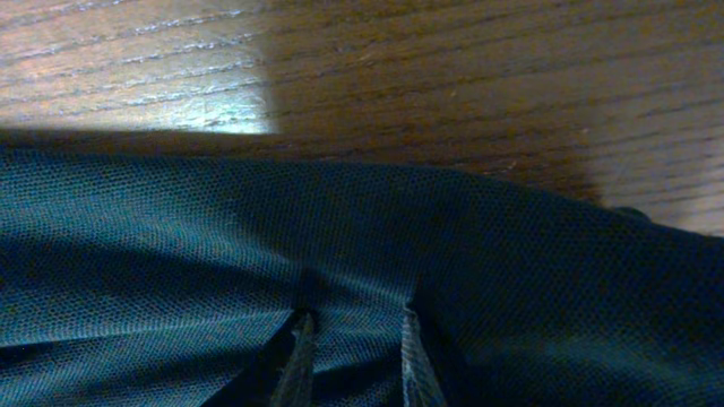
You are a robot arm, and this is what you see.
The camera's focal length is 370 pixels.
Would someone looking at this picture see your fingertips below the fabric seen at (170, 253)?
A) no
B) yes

B

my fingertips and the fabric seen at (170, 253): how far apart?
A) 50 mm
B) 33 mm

A

